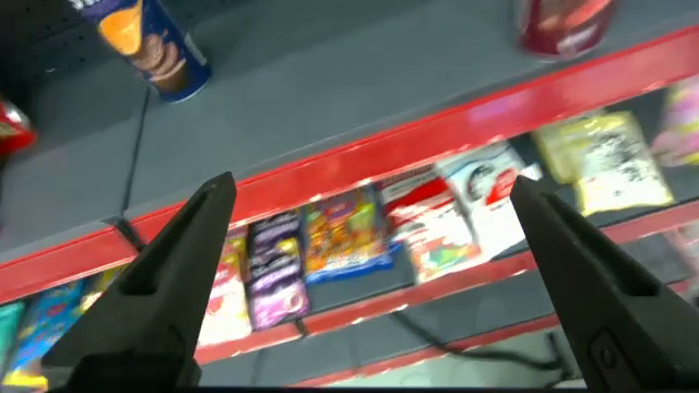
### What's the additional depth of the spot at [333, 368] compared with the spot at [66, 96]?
The difference in camera distance, the spot at [333, 368] minus the spot at [66, 96], is 0.489 m.

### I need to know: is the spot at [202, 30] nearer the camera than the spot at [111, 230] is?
nope

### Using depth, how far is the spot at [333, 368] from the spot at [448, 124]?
The spot at [448, 124] lies at a distance from the spot at [333, 368] of about 0.860 m.

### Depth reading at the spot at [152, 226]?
From the viewpoint of this photo, the spot at [152, 226] is 0.324 m away.

